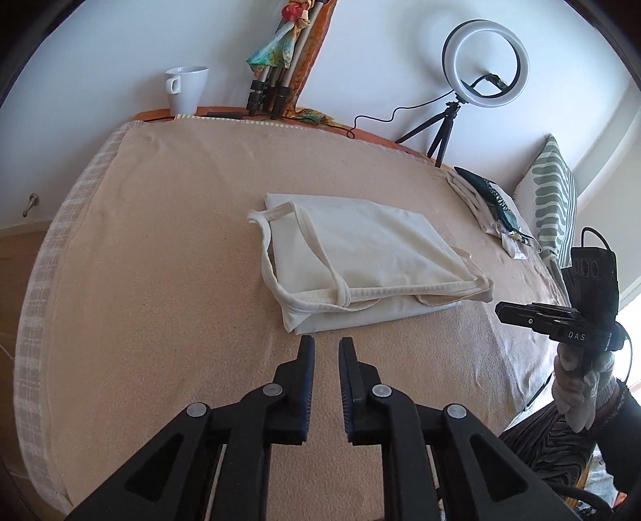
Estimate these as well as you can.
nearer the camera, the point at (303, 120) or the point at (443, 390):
the point at (443, 390)
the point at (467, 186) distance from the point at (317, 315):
50.2 cm
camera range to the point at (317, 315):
18.6 cm
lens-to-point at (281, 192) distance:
27.4 cm
